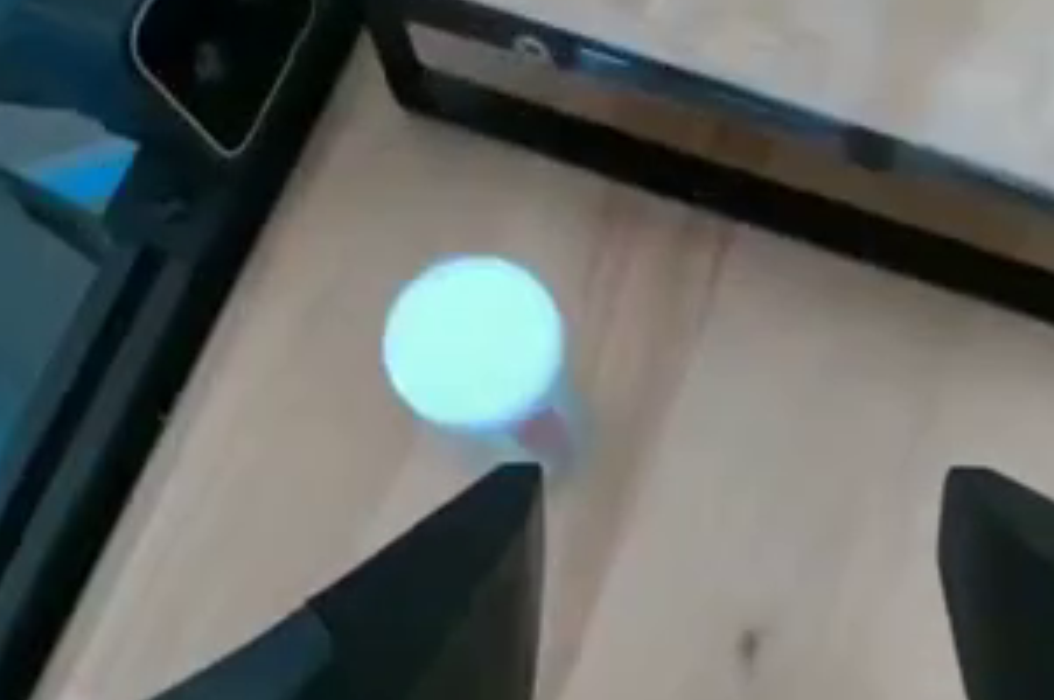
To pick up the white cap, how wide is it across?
0.026 m
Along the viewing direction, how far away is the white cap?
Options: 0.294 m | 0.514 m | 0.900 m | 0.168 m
0.168 m
